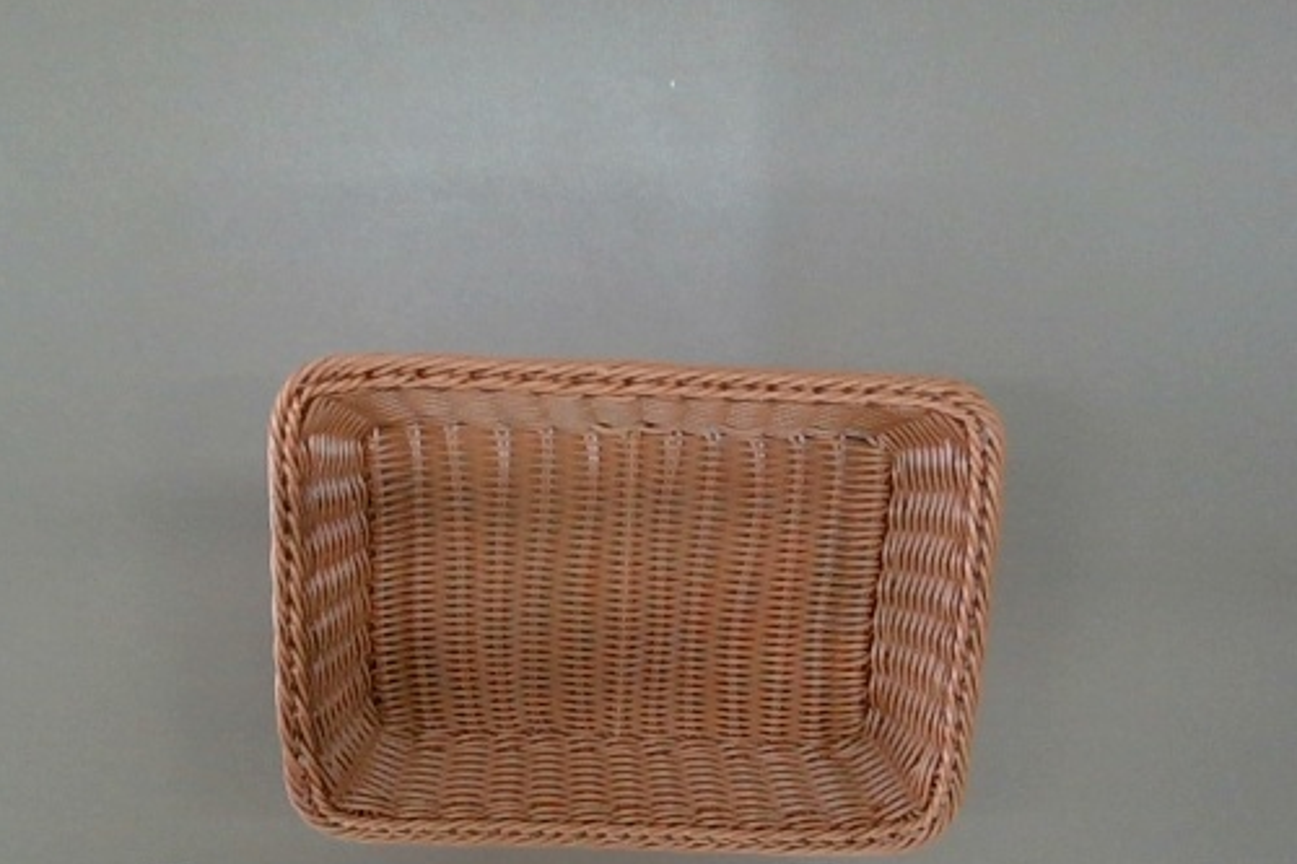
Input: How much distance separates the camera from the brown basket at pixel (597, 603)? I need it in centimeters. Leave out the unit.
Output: 53.3
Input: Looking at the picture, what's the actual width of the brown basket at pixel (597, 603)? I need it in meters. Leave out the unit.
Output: 0.238
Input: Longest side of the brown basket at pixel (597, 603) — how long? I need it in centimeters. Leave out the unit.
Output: 33.7
